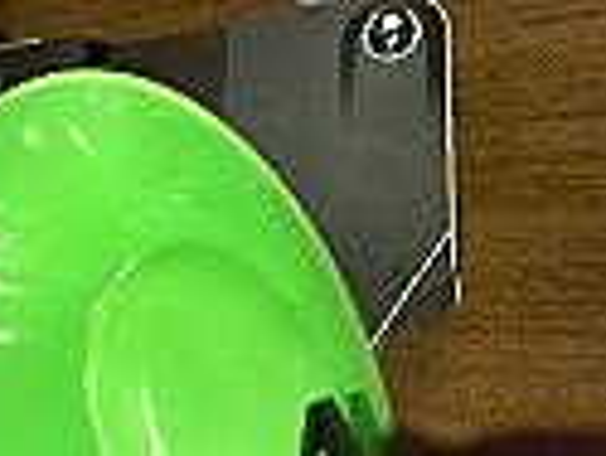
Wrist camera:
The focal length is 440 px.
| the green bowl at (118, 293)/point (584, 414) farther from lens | point (584, 414) |
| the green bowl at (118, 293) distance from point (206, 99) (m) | 0.379 |
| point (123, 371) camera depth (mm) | 177 |
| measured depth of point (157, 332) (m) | 0.174 |
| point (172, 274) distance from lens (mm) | 174 |
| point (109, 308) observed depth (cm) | 18.1 |
